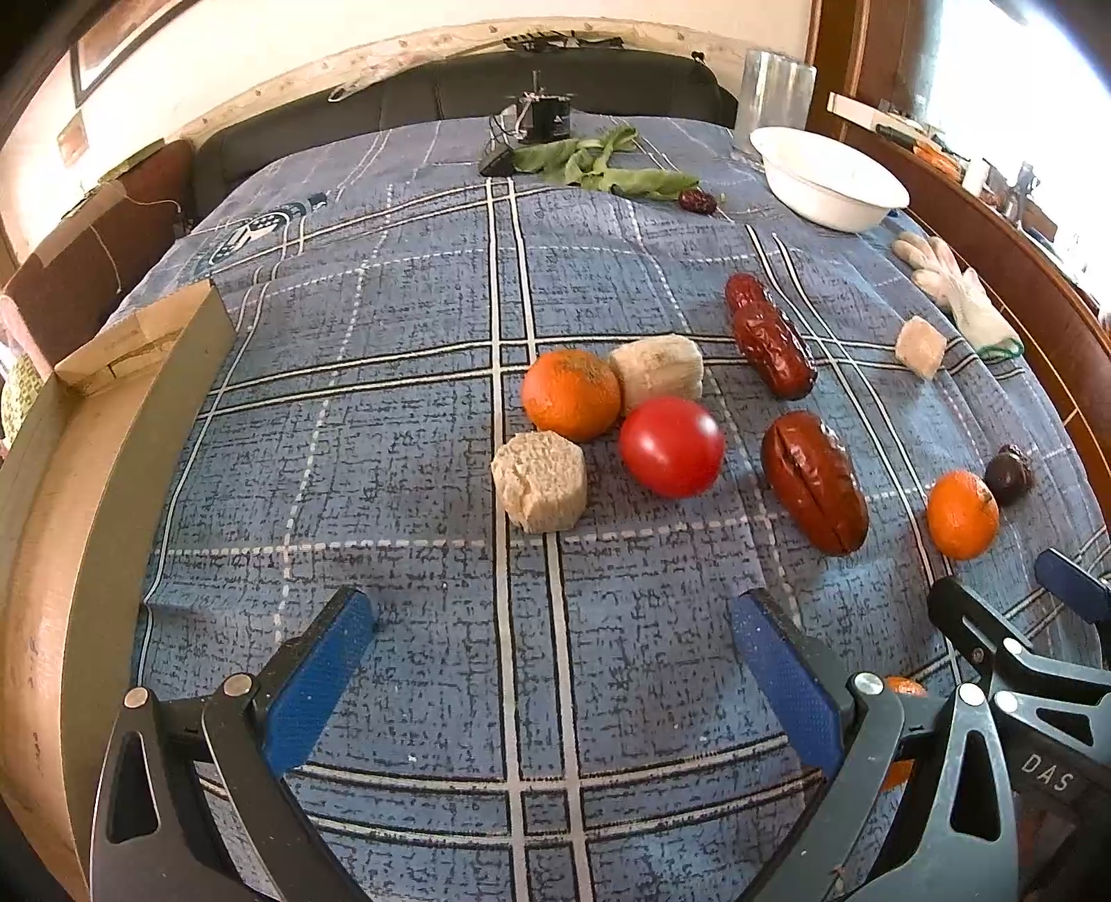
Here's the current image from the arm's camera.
1. To retreat from the smaller date located at (745,290), should a gripper at the image's centre head left or right in the picture?
Left.
2. Sweeping your eyes across this photo in one direction, from which side, left or right, should you start so that the pale cut chunk is seen before the smaller date located at (745,290)?
Left.
3. Pushed sideways the short way to the frame's border, which border does the large red date located at (814,483) hit, right or left?
Right.
